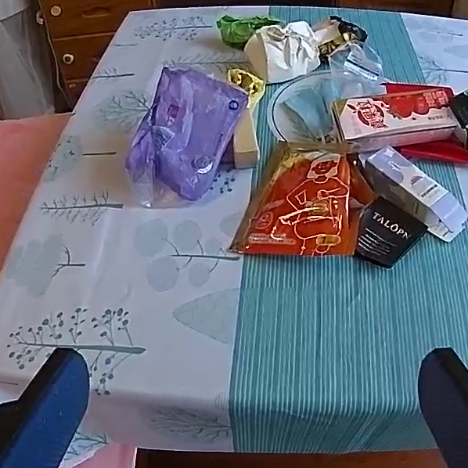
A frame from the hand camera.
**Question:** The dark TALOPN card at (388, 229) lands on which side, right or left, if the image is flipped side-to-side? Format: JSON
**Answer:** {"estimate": "left"}

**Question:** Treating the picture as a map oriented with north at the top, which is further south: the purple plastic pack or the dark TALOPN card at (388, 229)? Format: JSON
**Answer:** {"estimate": "the dark TALOPN card"}

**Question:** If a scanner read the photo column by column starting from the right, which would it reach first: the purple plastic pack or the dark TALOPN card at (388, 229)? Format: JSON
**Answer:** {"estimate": "the dark TALOPN card"}

